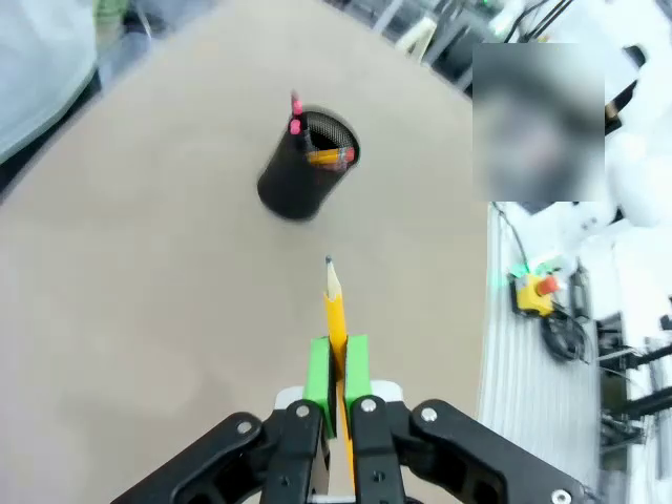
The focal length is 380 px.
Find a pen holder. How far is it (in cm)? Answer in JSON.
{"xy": [292, 186], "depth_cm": 38.8}
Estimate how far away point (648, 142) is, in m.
0.543
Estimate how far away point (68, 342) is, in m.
0.272
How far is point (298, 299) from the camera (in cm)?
40.0
